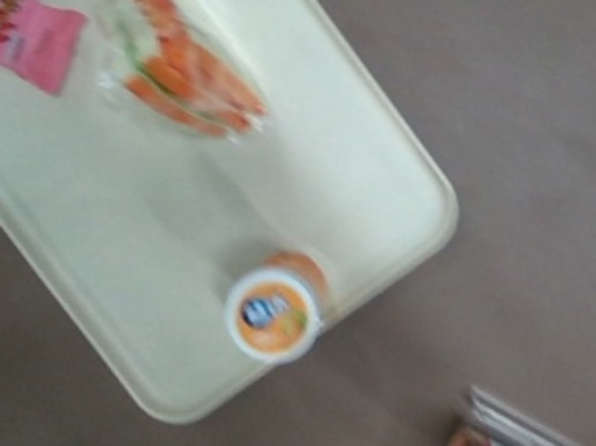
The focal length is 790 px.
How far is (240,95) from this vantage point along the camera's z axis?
53.8cm

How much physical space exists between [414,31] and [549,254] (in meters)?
0.180

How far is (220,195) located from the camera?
55.7 cm

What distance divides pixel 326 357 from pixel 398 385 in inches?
2.15

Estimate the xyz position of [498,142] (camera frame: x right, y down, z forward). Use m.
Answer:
(0.138, -0.056, 0.529)

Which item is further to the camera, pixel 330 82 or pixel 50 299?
pixel 50 299

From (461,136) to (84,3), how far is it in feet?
0.901

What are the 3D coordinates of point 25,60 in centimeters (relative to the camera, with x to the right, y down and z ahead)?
(-17.5, -10.6, 52.7)

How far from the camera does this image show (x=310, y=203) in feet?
1.804

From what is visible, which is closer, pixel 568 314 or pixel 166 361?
pixel 568 314

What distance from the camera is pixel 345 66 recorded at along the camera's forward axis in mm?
535

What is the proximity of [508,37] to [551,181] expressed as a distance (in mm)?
102

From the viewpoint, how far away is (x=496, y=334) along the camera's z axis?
54.5 centimetres

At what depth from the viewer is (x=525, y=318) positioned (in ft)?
1.776

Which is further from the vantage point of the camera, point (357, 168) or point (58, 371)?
point (58, 371)

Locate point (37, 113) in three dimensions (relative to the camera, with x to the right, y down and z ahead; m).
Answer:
(-0.179, -0.077, 0.567)

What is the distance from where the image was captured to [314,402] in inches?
22.35

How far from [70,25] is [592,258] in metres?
0.387

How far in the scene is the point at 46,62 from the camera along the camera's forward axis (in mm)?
533

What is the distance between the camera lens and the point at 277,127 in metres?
0.547

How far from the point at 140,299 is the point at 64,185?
0.096 metres
